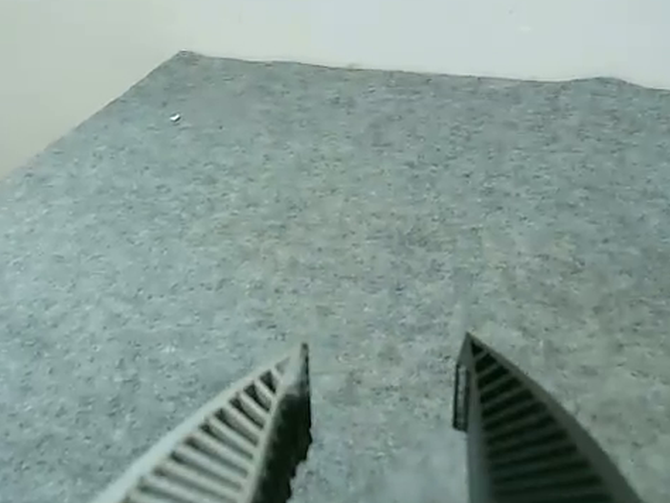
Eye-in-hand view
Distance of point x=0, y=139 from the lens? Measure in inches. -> 32.4
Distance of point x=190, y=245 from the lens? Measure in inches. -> 14.4
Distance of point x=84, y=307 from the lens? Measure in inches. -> 13.3
